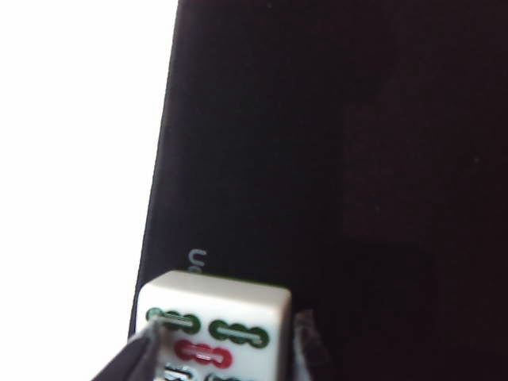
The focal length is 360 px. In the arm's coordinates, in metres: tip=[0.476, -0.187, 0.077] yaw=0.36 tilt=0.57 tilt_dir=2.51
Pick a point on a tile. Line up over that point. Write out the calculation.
Tile: at (213, 334)
Going straight down, the gripper lands at: (231, 330)
Offset right in the image ≈ -0.005 m
Offset up in the image ≈ -0.001 m
Image right, in the arm's axes = (cos(yaw), sin(yaw)) = (cos(0.36), sin(0.36)) = (0.936, 0.352)
Image up, in the arm's axes = (-sin(yaw), cos(yaw)) = (-0.352, 0.936)
Move = offset right × image right + offset up × image up = -0.005 × (0.936, 0.352) + (-0.001) × (-0.352, 0.936) = (-0.004, -0.003) m
Target = tip + move = (0.476, -0.187) + (-0.004, -0.003) = (0.472, -0.190) m
Length of the move = √((-0.004)² + (-0.003)²) = 0.005 m
Lined up already (within 0.02 m)? 0.005 < 0.02, so yes
